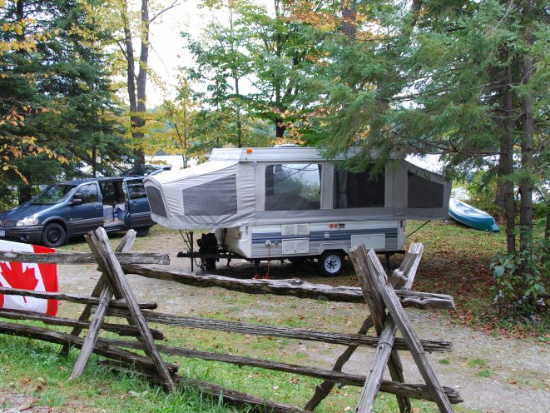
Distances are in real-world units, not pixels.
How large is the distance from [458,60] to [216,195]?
17.0 ft

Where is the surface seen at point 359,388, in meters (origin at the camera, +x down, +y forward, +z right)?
(2.07, 6.58, 0.97)

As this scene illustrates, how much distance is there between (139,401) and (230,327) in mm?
949

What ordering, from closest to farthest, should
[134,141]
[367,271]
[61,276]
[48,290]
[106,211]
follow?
[367,271]
[48,290]
[61,276]
[106,211]
[134,141]

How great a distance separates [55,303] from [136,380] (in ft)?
5.73

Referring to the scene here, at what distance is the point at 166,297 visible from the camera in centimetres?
1077

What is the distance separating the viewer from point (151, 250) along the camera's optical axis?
15.9 metres

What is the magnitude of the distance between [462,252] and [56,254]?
11.6 meters

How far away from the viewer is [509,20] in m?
8.95

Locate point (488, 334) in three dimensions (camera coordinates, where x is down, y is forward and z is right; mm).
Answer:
(1955, 8828, 3274)

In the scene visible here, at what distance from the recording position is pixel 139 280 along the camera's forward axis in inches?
485

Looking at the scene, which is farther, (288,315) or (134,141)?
(134,141)

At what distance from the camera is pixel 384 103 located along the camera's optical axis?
31.1ft

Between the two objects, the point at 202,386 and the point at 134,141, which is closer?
the point at 202,386

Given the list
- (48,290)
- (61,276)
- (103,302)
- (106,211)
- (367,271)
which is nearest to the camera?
(367,271)

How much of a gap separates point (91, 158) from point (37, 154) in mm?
3915

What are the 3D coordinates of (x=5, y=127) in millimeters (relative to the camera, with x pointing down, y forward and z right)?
(-2377, 17223, -8148)

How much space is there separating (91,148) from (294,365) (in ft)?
57.2

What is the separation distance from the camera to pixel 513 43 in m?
8.13

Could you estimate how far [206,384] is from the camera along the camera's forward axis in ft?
16.2

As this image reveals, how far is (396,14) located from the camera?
28.9 feet

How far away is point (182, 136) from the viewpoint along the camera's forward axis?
21.7 metres

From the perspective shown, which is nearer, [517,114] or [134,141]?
[517,114]
